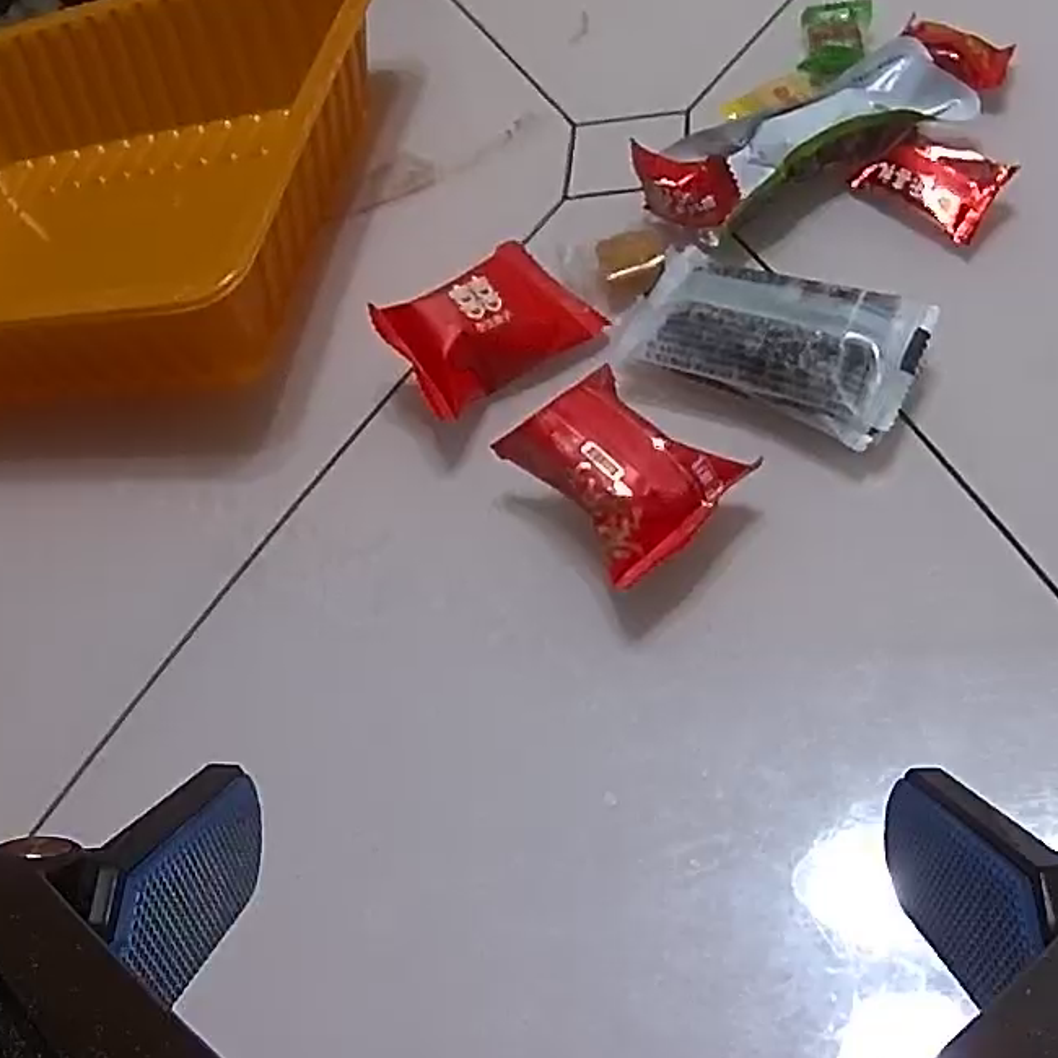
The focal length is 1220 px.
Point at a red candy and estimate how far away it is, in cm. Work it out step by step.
Pixel: (643, 489)
Edges: (566, 390), (693, 535)
Apparent size = √((693 - 566)² + (535 - 390)²) = 193 px
Physical size ≈ 5.3 cm
Depth = focal length · physical size / apparent size = 1220 · 5.3 / 193 = 33.5 cm
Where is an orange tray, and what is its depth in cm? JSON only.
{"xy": [91, 202], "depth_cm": 51.6}
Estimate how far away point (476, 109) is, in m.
0.487
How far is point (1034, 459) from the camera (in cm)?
32.8
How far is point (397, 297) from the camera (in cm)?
42.7
